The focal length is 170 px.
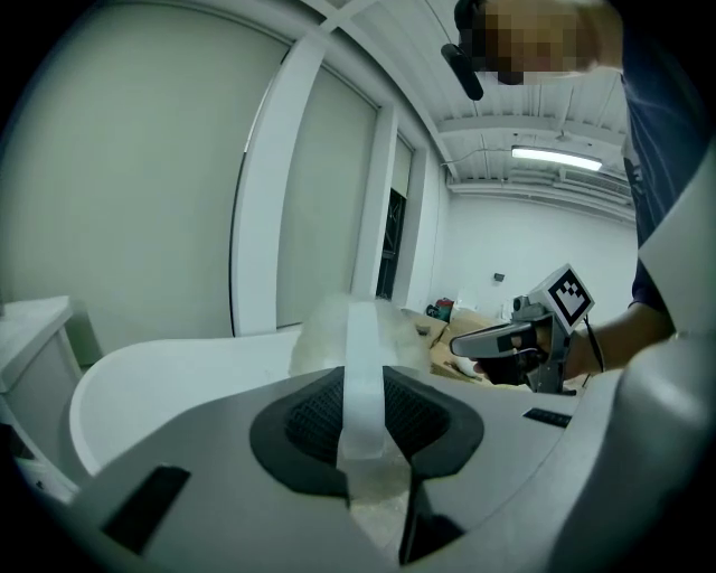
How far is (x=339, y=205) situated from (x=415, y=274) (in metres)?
1.387

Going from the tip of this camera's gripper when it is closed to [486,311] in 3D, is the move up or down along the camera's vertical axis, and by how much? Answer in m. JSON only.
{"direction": "down", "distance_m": 0.405}

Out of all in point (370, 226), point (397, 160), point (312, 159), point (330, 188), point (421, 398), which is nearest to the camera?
point (421, 398)

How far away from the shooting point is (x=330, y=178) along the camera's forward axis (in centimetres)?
109.6

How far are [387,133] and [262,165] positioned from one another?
1209 millimetres

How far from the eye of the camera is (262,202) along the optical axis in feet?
2.256

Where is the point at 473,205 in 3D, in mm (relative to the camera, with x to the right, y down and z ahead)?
(2133, -1520, 2635)

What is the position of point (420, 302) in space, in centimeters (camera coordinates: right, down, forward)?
(96.6, 25.9, 260.5)

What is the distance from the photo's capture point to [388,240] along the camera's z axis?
204.1 cm

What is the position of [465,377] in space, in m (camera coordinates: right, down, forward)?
(0.591, 0.507, 0.783)

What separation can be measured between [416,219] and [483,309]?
2123mm

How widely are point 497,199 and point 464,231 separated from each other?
2.829ft

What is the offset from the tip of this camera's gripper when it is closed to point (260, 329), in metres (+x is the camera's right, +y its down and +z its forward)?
(-0.543, 0.179, 0.712)

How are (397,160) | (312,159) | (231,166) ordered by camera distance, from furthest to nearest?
(397,160) > (312,159) > (231,166)

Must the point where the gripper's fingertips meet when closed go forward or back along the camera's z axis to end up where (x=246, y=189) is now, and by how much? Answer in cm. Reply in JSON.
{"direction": "forward", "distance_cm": 50.8}

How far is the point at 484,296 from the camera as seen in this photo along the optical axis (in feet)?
8.738

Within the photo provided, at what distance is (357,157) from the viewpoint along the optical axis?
3.985 feet

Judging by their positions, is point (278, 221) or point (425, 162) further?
point (425, 162)

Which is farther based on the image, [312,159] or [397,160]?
[397,160]

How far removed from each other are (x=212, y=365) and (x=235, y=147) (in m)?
1.061

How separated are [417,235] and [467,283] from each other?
1.656 metres

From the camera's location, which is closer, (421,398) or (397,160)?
(421,398)

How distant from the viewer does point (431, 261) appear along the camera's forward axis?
2.560m

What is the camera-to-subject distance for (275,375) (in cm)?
75.8

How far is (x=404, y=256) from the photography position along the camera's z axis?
208.6 cm

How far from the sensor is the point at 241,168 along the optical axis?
67.3 centimetres

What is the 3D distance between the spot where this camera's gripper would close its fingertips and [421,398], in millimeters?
45
